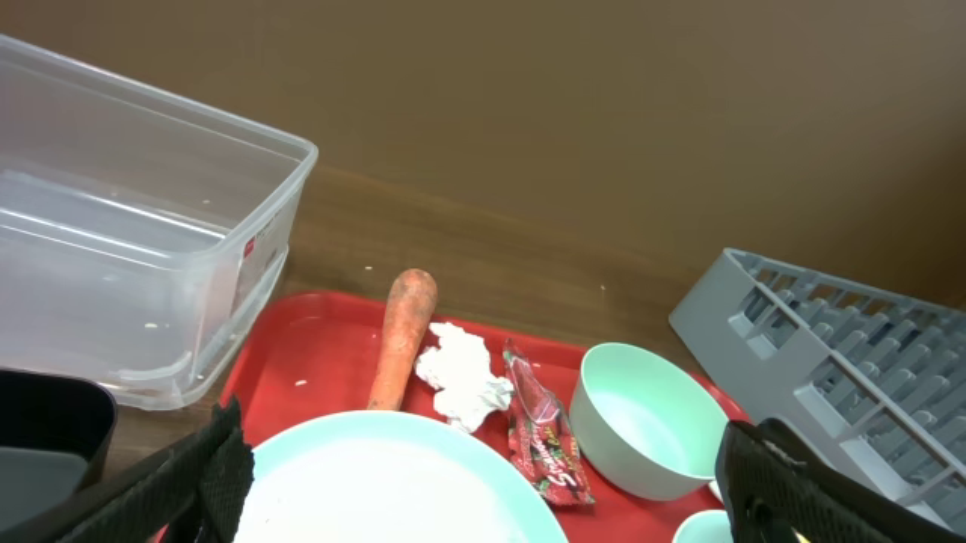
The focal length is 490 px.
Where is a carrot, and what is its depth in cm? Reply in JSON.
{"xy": [402, 335], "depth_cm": 32.6}
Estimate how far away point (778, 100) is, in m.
0.63
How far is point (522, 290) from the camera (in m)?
0.51
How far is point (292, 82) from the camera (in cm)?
53.8
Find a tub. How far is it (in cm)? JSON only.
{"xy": [136, 258], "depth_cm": 20.4}
